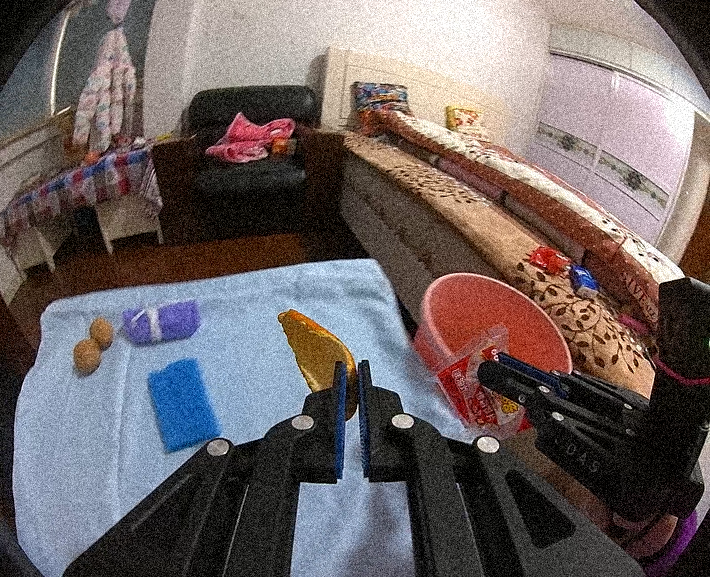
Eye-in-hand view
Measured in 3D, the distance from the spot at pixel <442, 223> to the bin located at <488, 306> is 37.4cm.
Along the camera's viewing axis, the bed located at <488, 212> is 67.5cm out.
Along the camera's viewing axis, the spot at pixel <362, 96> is 141.1cm out.
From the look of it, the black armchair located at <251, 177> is 111.6cm from the camera.
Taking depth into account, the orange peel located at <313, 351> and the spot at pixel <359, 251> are 124.0cm apart.
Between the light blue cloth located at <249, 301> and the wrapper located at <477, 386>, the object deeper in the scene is the light blue cloth.
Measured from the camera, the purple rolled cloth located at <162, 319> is 24.3cm away.
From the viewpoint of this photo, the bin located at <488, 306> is 39.9cm away.
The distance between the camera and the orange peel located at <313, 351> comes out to 13.9cm.
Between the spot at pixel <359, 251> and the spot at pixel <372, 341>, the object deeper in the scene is the spot at pixel <359, 251>.
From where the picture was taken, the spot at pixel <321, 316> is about 32.2cm away.
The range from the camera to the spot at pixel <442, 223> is 70.1cm.
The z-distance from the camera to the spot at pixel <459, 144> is 90.9cm.
